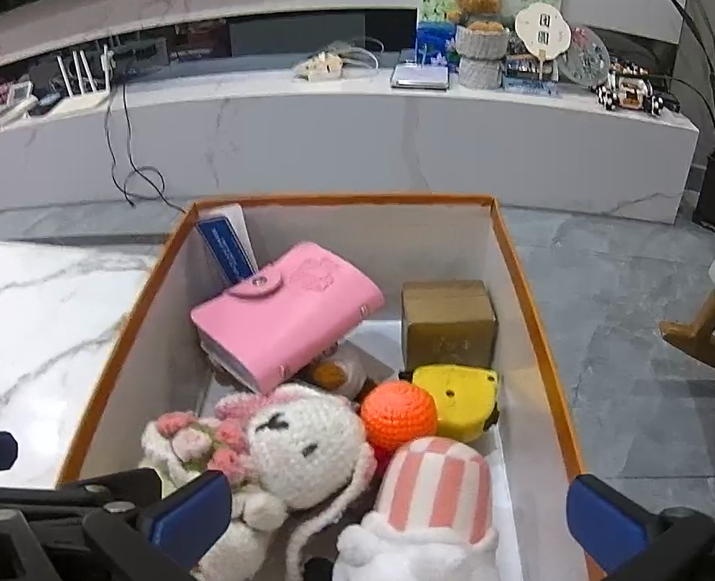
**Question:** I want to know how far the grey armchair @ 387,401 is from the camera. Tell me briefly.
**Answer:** No grey armchair in view, so I can't say.

**Question:** Okay, the orange box @ 536,326 versus the spot at pixel 535,107: which one's closer to the camera? Tell me briefly.
**Answer:** The orange box @ 536,326 is closer.

**Question:** How far back from the lens is the spot at pixel 435,393? Tell me briefly.
**Answer:** About 30cm.

